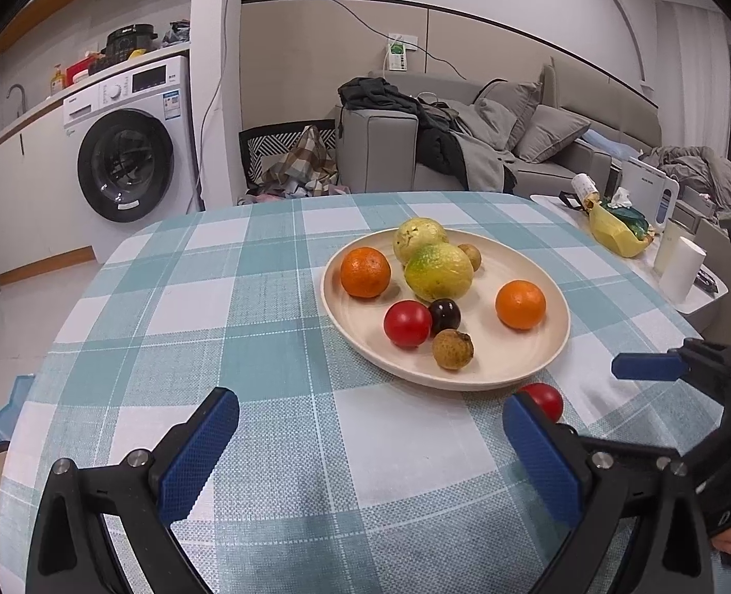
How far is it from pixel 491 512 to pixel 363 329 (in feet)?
0.556

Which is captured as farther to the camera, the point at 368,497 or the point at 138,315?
the point at 138,315

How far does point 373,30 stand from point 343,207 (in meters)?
1.700

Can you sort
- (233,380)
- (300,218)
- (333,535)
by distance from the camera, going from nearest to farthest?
(333,535) → (233,380) → (300,218)

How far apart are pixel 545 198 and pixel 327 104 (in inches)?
54.13

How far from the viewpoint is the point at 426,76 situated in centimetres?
150.1

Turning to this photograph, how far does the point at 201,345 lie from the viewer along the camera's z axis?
242 mm

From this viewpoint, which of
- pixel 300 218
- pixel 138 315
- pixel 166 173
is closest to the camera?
pixel 138 315

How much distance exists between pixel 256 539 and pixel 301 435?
7.5cm

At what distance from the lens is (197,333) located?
252 mm

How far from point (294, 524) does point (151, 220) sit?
5.211 feet

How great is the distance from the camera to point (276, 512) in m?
0.141

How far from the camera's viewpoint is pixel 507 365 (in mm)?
224

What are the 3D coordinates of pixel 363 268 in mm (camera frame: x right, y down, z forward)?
(-2, -24, 271)

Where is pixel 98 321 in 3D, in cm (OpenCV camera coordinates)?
(-28.8, 2.5, 25.1)

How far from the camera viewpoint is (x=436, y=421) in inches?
7.67

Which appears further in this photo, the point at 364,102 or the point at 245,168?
the point at 245,168

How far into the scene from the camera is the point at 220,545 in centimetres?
11.9

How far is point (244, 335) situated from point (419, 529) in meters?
0.199

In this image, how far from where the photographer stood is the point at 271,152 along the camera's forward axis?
178.1 cm

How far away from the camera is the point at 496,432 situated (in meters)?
0.184

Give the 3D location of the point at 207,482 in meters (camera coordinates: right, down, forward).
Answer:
(-0.095, 0.110, 0.149)

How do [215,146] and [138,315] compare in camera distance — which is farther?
[215,146]
